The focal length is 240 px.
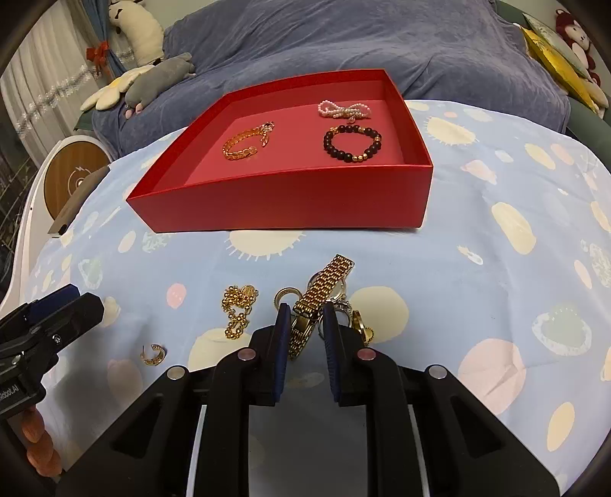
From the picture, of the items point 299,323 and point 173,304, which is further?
point 173,304

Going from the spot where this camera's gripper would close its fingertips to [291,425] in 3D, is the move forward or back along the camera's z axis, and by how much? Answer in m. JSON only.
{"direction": "back", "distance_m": 0.035}

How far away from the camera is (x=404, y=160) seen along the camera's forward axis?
0.180 meters

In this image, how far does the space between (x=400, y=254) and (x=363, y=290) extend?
34mm

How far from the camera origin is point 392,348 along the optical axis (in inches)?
4.26

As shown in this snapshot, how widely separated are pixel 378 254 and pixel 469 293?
64 millimetres

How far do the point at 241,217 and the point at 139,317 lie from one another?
0.116 metres

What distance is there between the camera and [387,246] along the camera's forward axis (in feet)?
0.474

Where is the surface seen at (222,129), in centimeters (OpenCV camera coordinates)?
(-12.3, -17.4, 29.9)

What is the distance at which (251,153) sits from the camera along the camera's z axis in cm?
24.2

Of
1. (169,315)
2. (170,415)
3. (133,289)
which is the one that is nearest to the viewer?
(170,415)

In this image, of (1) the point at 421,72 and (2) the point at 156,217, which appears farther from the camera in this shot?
(1) the point at 421,72

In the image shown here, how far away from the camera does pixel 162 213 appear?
172 mm

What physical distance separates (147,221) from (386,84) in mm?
310

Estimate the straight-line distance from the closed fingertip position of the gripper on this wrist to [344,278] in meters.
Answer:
0.029

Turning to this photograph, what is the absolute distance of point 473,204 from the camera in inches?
5.79

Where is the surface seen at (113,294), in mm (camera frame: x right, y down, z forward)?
(-185, 45, 167)

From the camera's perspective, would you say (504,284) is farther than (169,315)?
No

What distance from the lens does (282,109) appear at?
0.307m

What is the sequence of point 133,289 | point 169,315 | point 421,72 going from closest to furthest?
point 169,315
point 133,289
point 421,72

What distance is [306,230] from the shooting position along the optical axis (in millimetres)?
164

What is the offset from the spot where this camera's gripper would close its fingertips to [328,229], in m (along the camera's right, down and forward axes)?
(0.014, -0.049, 0.032)

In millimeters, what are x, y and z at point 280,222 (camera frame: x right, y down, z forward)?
(-17, -18, 161)

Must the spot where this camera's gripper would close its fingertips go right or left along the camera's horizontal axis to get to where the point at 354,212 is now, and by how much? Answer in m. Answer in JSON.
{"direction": "right", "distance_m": 0.028}

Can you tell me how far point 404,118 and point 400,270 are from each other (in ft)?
0.407

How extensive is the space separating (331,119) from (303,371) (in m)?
0.266

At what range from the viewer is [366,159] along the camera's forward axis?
0.193 metres
